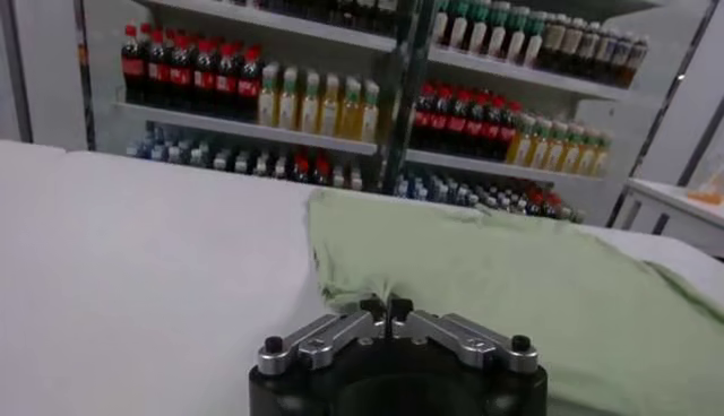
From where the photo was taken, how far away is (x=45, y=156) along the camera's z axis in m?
0.56

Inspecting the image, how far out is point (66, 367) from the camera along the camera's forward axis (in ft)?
0.89

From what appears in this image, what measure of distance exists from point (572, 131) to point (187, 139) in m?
1.53

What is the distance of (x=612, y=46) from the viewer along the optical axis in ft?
4.55

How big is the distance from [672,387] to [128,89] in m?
1.49

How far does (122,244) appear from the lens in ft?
1.34

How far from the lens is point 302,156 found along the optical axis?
57.90 inches

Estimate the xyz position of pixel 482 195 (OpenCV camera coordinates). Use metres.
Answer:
(0.496, -0.071, 1.574)

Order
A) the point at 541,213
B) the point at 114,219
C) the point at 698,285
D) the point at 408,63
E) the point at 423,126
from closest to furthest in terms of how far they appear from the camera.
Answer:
1. the point at 114,219
2. the point at 698,285
3. the point at 408,63
4. the point at 423,126
5. the point at 541,213

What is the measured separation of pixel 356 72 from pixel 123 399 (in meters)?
1.49

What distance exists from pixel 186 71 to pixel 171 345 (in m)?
1.14

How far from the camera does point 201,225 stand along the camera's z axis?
18.74 inches

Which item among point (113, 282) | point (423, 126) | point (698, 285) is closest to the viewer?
point (113, 282)

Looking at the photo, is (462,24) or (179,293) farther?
(462,24)

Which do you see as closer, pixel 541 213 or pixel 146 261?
pixel 146 261

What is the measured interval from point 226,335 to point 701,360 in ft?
1.68

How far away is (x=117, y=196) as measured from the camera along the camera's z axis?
496 mm

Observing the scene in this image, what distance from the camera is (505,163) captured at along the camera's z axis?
1470 mm

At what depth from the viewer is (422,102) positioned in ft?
4.46

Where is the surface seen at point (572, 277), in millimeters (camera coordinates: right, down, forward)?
(301, 95, 534)

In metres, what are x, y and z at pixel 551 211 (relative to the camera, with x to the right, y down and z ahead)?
(0.789, 0.001, 1.568)

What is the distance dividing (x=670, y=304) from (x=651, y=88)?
1.28m

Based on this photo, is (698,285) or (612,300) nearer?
(612,300)
